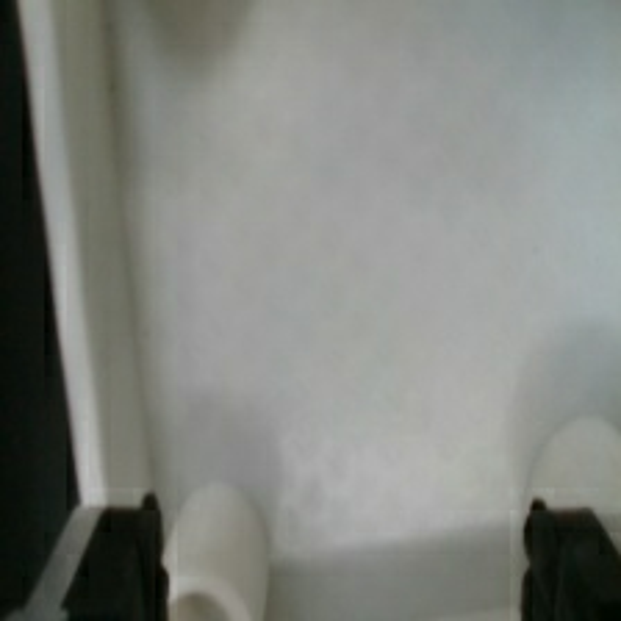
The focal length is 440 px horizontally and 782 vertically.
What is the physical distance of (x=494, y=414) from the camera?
148 mm

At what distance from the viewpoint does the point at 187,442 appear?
0.149m

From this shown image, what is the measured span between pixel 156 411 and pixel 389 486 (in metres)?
0.081

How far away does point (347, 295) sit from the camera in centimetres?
14.1

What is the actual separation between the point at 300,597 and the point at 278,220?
0.257 ft

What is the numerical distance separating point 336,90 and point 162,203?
0.058 metres

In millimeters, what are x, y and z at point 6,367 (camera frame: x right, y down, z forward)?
(-100, 11, 142)

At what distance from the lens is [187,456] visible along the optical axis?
15.0cm

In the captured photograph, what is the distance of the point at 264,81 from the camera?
0.132m

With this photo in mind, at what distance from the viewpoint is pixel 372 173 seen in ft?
0.447

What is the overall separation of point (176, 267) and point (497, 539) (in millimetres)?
122

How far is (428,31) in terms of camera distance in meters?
0.130

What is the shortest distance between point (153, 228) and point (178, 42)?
0.109 ft

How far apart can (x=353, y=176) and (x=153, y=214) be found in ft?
0.207

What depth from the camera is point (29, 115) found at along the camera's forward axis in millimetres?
130

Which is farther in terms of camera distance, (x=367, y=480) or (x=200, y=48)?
(x=367, y=480)

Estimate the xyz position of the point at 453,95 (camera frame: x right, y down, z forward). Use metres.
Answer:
(0.042, -0.036, 0.133)

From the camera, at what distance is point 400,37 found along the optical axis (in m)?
0.130

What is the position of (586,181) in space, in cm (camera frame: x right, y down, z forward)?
(8.4, -2.2, 13.6)
